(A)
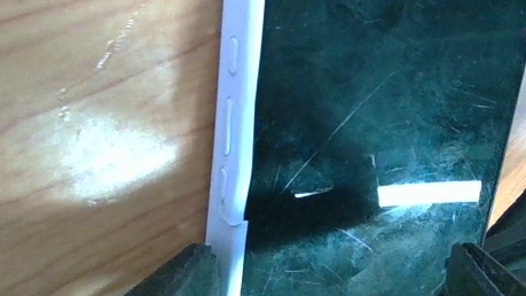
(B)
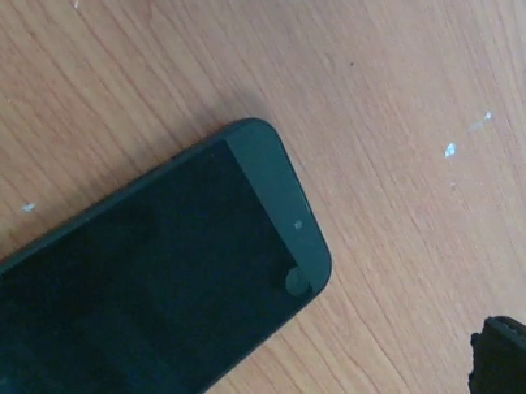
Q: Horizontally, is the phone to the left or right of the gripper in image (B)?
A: left
